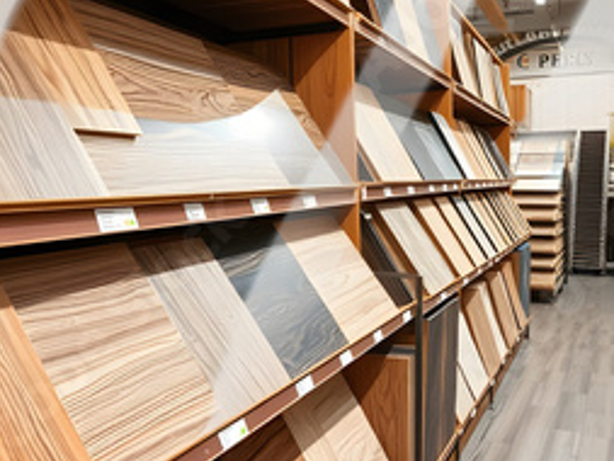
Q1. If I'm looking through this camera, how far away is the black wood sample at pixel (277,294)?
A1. About 1.96m

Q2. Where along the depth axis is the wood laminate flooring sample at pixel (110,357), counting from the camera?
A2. About 1.45m

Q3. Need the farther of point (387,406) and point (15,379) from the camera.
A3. Point (387,406)

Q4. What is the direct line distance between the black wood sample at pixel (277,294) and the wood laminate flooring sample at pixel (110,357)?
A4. About 0.59m

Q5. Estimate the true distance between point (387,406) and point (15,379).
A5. About 1.43m

